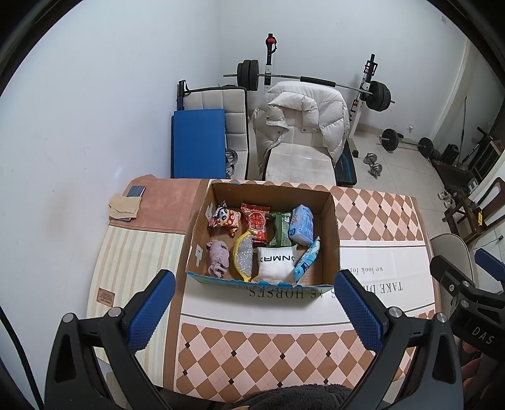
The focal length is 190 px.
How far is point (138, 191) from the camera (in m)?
0.65
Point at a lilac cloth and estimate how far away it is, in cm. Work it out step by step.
Position in the image: (218, 257)
Edges: (209, 259), (229, 258)
Span in pixels = √((229 - 209)² + (259 - 258)²) = 20 px
Real span ≈ 5.0 cm
Distance from the camera = focal length · real span / span in pixels = 190 · 5.0 / 20 = 47.5 cm
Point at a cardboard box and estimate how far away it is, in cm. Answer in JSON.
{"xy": [331, 227], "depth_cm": 46.9}
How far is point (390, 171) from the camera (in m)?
1.72
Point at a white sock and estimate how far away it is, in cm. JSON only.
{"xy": [276, 263], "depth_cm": 44.4}
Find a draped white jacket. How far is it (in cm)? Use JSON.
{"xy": [310, 114], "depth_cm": 103.0}
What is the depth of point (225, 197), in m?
0.56
